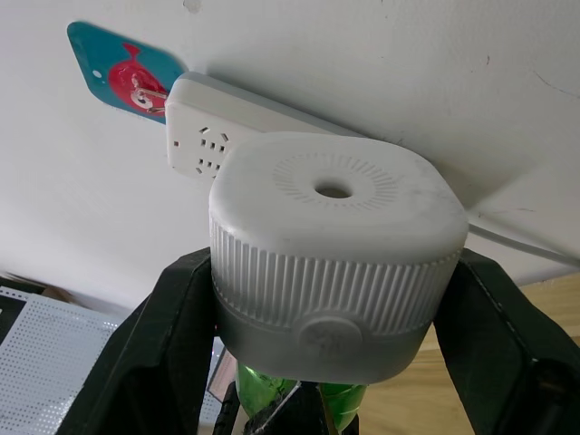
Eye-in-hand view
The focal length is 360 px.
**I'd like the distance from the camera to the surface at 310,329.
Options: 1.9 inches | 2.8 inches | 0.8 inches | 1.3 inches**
2.8 inches

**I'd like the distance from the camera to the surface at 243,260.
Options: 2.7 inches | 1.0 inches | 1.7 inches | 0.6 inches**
2.7 inches

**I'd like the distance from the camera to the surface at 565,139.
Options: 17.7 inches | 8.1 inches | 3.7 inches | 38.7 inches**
8.1 inches

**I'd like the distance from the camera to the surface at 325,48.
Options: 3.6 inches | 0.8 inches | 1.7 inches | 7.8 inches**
7.8 inches

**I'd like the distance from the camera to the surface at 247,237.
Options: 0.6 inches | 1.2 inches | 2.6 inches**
2.6 inches

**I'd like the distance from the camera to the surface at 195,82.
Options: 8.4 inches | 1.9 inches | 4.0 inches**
8.4 inches

